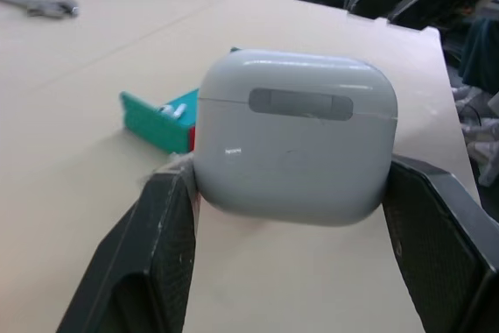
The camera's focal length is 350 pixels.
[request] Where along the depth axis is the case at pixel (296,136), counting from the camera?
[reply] 8.6 centimeters.
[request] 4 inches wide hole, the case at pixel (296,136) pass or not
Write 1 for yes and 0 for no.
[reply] 1
